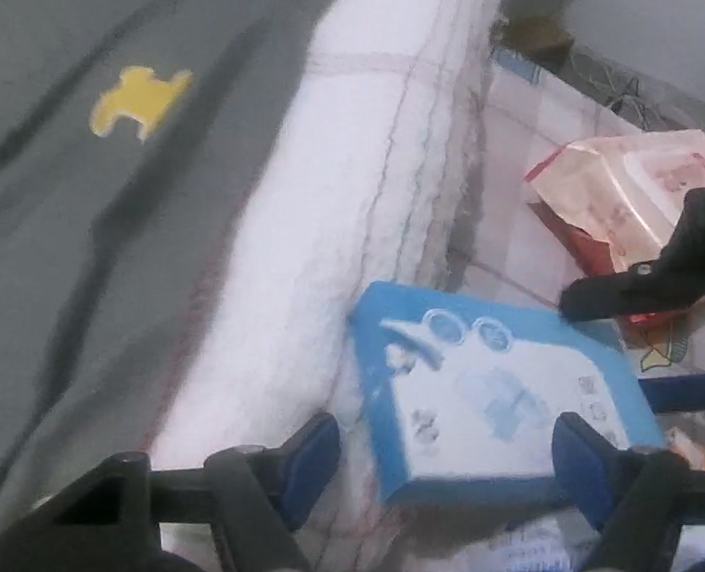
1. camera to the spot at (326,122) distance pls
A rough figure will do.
25 cm
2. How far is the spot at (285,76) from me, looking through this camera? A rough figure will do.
27 cm
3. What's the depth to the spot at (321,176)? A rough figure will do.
22 cm
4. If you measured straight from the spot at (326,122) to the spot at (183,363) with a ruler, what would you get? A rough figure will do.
14 cm
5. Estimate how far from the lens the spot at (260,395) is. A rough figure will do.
16 cm
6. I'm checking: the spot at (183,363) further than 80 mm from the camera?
yes
